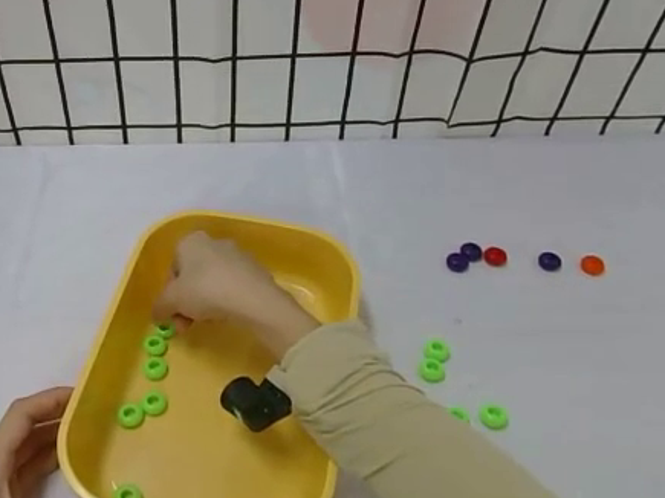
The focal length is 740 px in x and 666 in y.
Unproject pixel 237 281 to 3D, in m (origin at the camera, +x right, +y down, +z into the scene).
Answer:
(-0.059, 0.023, 0.468)

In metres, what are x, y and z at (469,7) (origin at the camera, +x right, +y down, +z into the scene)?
(0.111, -0.217, 0.604)

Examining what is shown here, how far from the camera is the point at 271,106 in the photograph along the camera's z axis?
67.7cm

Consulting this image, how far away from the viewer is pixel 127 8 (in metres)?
0.57

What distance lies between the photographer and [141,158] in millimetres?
676

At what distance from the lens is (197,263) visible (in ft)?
1.62

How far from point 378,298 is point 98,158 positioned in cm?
29.0

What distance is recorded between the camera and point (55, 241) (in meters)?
0.61

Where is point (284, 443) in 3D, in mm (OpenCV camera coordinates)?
(-33, 140, 515)

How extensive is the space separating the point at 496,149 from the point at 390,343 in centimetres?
25.8

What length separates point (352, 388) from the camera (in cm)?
42.5

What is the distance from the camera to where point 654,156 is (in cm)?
74.9

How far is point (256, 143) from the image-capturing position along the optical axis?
705mm

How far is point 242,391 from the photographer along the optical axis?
1.590ft
